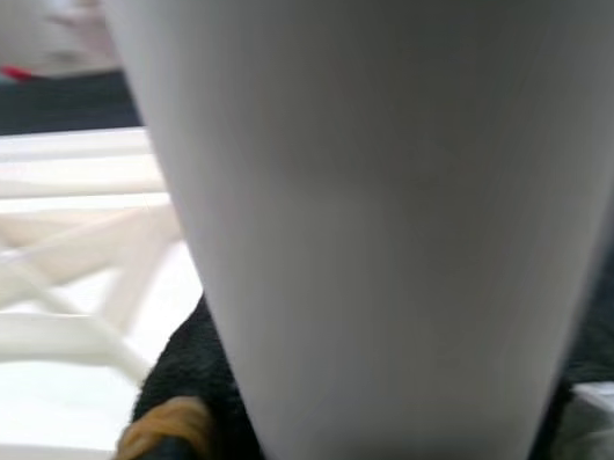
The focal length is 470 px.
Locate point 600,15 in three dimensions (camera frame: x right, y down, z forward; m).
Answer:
(0.027, -0.020, 0.041)

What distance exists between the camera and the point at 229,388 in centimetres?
6.4

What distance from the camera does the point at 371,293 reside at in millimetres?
52

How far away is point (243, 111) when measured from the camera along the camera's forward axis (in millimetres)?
48

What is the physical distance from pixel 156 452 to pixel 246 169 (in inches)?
1.53

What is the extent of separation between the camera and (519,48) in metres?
0.042

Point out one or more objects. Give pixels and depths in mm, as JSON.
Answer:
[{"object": "leg", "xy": [397, 217], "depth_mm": 48}]

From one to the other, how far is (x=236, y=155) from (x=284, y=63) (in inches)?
0.43

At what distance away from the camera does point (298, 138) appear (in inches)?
1.87

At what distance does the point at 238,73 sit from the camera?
0.047 m

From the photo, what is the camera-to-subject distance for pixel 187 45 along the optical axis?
48 mm

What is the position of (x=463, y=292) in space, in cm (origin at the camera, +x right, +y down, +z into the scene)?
(1.7, 0.7, 5.1)

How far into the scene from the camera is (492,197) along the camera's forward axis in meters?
0.047
